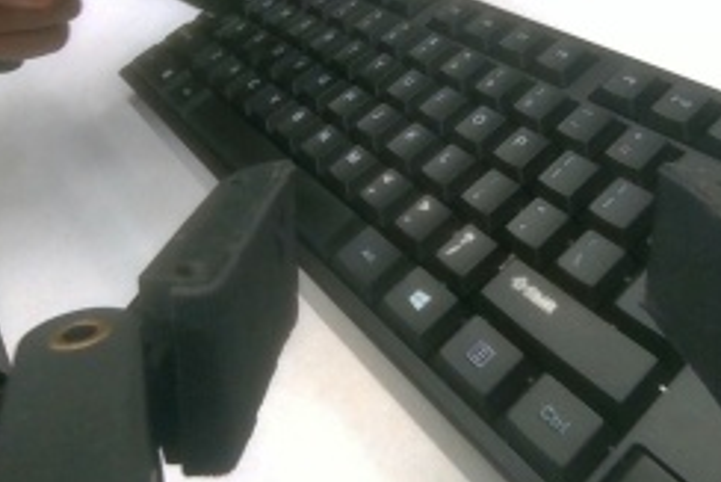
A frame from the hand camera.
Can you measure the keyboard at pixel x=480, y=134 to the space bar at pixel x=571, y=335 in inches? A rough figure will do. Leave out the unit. 3
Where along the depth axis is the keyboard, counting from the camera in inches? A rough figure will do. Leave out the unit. 8
